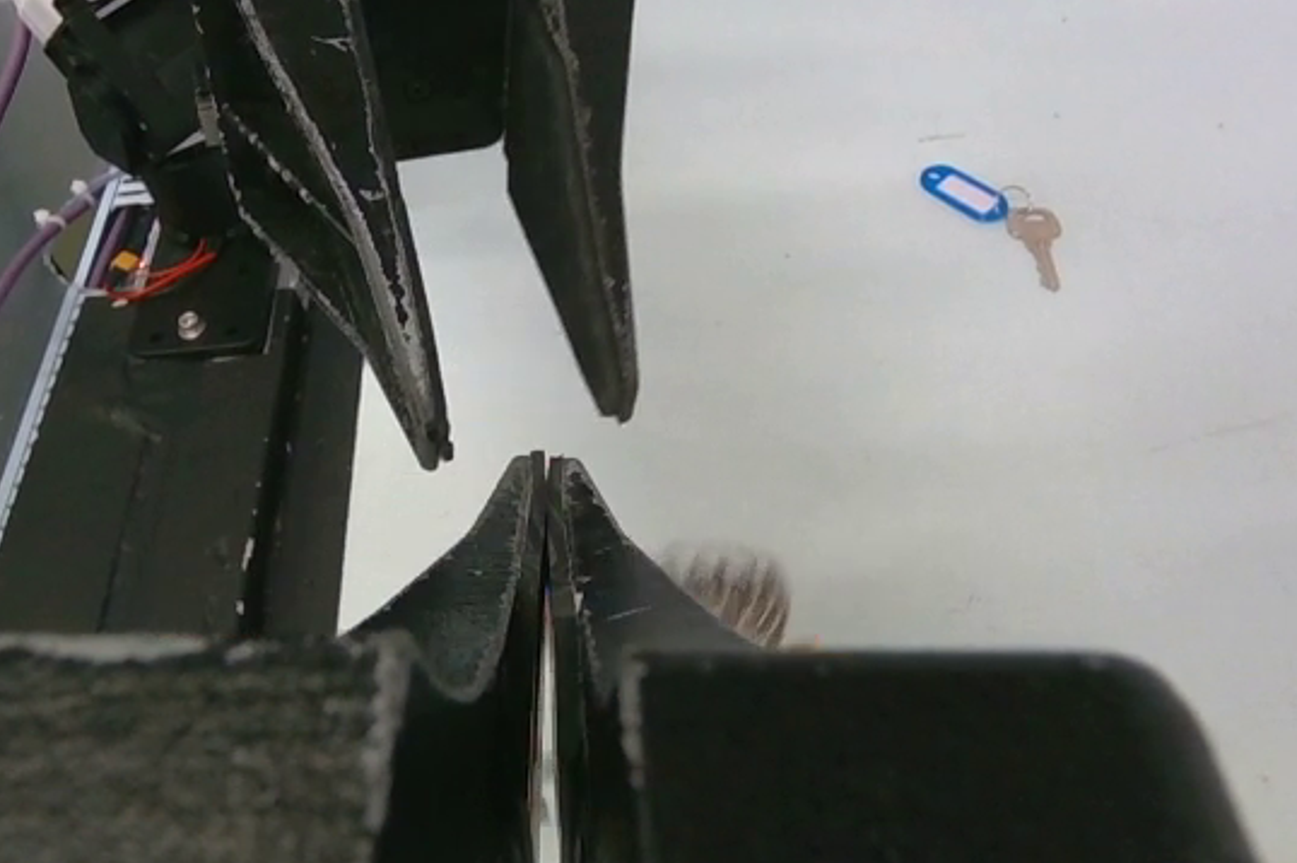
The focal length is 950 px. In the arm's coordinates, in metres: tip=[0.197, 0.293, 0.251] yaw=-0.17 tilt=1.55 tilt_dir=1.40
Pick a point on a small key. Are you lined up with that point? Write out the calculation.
Small key: at (1035, 225)
Spot straight below the gripper: (603, 823)
Gap right in the image ≈ 0.227 m
Gap up in the image ≈ 0.269 m
Image right, in the arm's axes = (cos(yaw), sin(yaw)) = (cos(-0.17), sin(-0.17)) = (0.986, -0.169)
Image up, in the arm's axes = (-sin(yaw), cos(yaw)) = (0.169, 0.986)
Move = gap right × image right + gap up × image up = 0.227 × (0.986, -0.169) + 0.269 × (0.169, 0.986) = (0.269, 0.227) m
New position = tip + move = (0.197, 0.293) + (0.269, 0.227) = (0.466, 0.520) m
Length of the move = √(0.269² + 0.227²) = 0.352 m
Lined up (within 0.02 m)? 0.352 ≥ 0.02, so no
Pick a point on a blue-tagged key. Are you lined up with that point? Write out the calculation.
Blue-tagged key: at (948, 184)
Spot straight below the gripper: (603, 823)
Gap right in the image ≈ 0.192 m
Gap up in the image ≈ 0.301 m
Image right, in the arm's axes = (cos(yaw), sin(yaw)) = (cos(-0.17), sin(-0.17)) = (0.986, -0.169)
Image up, in the arm's axes = (-sin(yaw), cos(yaw)) = (0.169, 0.986)
Move = gap right × image right + gap up × image up = 0.192 × (0.986, -0.169) + 0.301 × (0.169, 0.986) = (0.240, 0.264) m
New position = tip + move = (0.197, 0.293) + (0.240, 0.264) = (0.437, 0.557) m
Length of the move = √(0.240² + 0.264²) = 0.357 m
Lined up (within 0.02 m)? 0.357 ≥ 0.02, so no
